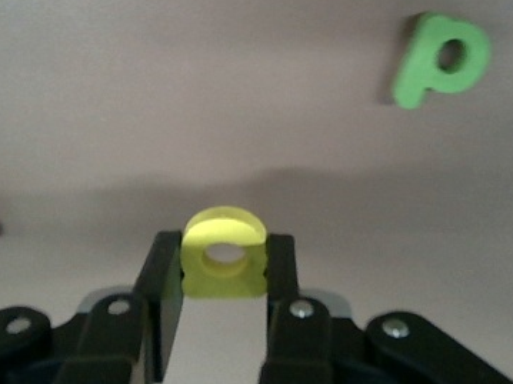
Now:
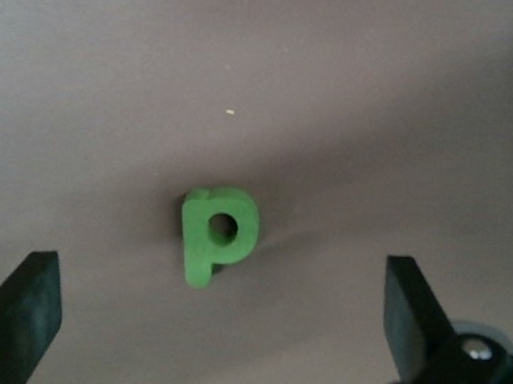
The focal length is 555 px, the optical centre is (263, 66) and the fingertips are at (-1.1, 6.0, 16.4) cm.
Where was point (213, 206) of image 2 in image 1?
[454, 29]
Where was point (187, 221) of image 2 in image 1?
[421, 37]
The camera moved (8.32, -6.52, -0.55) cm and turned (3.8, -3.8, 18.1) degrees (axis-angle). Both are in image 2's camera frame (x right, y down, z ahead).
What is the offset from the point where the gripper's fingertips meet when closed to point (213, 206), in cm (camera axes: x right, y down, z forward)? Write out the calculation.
Same point in image 1: (454, 29)
Lens distortion: small
With the camera's turn undone = (454, 29) rotated by (-3.8, 3.8, -18.1) degrees = (479, 0)
Parallax in x = 479 − 213 = 266 px
Pixels from centre = 479 − 263 = 216 px
Depth = (focal length × move right − pixels from centre × move ahead) ÷ parallax = (555 × 8.32 − 216 × (-0.55)) ÷ 266 = (4617.6 − (-118.8)) ÷ 266 = 4736.4 ÷ 266 = 17.8 cm
Right of the camera = (x − centre x) × depth ÷ focal length = (213 − 263) × 17.8 ÷ 555 = -1.6 cm
Down from the camera = (y − centre y) × depth ÷ focal length = (206 − 66) × 17.8 ÷ 555 = 4.5 cm
From the fingertips = (right, down, depth) − fingertips = (-1.6, 4.5, 17.8) − (-1.1, 6.0, 16.4) = (-0.5, -1.5, 1.4) cm
Between the fingers? no
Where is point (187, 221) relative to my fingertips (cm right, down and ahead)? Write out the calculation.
Same point in image 1: (421, 37)
Lens distortion: small
With the camera's turn undone = (421, 37) rotated by (-3.8, 3.8, -18.1) degrees = (449, 19)
Parallax in x = 449 − 187 = 262 px
Pixels from centre = 449 − 263 = 186 px
Depth = (focal length × move right − pixels from centre × move ahead) ÷ parallax = (555 × 8.32 − 186 × (-0.55)) ÷ 262 = (4617.6 − (-102.3)) ÷ 262 = 4719.9 ÷ 262 = 18.0 cm
Right of the camera = (x − centre x) × depth ÷ focal length = (187 − 263) × 18.0 ÷ 555 = -2.5 cm
Down from the camera = (y − centre y) × depth ÷ focal length = (221 − 66) × 18.0 ÷ 555 = 5.0 cm
From the fingertips = (right, down, depth) − fingertips = (-2.5, 5.0, 18.0) − (-1.1, 6.0, 16.4) = (-1.4, -1.0, 1.6) cm
Between the fingers? no
